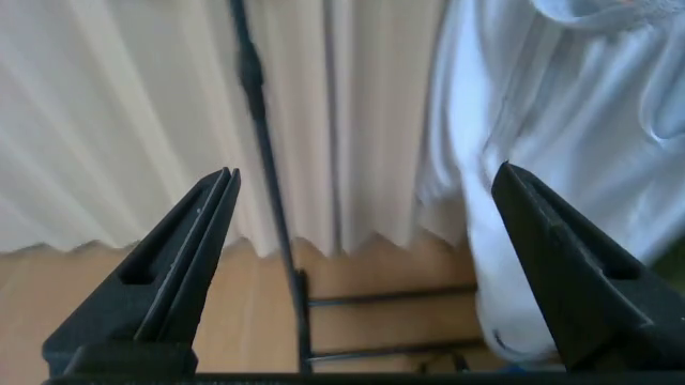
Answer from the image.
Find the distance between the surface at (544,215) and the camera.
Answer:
It's roughly 10.8 centimetres from the lens.
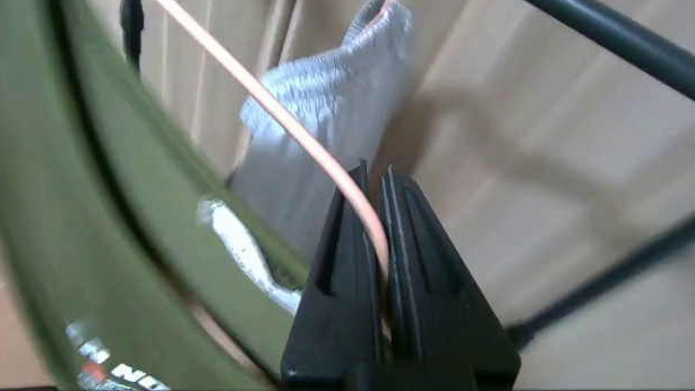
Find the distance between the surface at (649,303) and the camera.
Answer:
It's roughly 52.6 centimetres from the lens.
